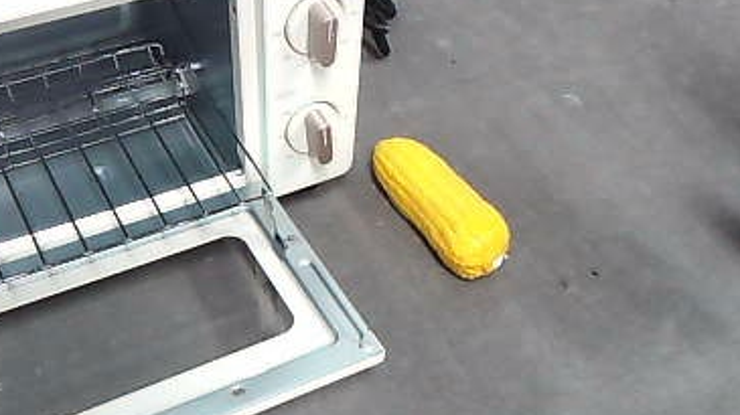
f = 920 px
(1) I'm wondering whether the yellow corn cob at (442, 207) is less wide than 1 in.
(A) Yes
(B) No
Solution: (B) No
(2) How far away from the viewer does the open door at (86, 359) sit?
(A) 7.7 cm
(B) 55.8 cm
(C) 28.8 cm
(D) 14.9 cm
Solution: (B) 55.8 cm
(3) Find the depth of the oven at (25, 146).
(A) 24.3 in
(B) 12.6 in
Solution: (A) 24.3 in
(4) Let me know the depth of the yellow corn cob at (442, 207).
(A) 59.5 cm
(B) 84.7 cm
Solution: (A) 59.5 cm
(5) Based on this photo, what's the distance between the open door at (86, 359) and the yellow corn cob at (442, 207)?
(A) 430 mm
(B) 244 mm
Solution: (B) 244 mm
